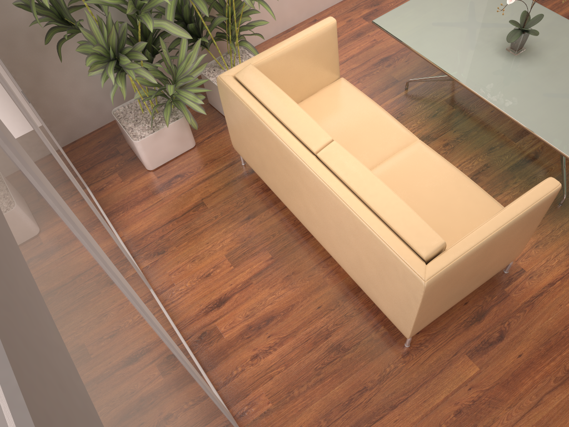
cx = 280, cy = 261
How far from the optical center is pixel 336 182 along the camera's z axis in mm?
2419

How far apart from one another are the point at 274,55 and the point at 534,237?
1.96m

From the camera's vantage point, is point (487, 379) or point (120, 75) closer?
point (487, 379)

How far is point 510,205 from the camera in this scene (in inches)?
88.6

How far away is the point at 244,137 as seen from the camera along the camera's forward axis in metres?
3.09

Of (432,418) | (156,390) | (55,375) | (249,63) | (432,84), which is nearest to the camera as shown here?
(55,375)

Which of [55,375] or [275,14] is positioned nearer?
[55,375]

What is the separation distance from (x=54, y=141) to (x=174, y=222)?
0.90 m

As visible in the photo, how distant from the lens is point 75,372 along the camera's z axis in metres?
0.32

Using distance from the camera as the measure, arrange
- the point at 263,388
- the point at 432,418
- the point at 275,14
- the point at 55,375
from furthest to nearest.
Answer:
the point at 275,14 > the point at 263,388 > the point at 432,418 > the point at 55,375

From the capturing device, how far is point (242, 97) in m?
2.80

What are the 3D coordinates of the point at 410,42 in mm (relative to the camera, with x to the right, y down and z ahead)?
(864, -1451, 3256)

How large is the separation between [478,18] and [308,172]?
1.86 metres

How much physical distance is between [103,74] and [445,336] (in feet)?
8.14

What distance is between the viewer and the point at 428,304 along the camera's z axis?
2335 millimetres

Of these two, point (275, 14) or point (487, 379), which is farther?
point (275, 14)

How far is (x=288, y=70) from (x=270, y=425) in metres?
2.14

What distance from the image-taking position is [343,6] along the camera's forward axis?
446 cm

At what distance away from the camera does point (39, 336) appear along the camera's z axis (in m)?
0.30

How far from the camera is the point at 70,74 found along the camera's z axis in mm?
3523

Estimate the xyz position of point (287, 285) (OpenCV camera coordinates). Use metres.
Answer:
(0.04, 0.15, 3.06)

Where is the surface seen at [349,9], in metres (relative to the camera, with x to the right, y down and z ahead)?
(0.62, -2.27, 4.43)

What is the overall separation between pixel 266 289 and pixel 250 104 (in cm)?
110
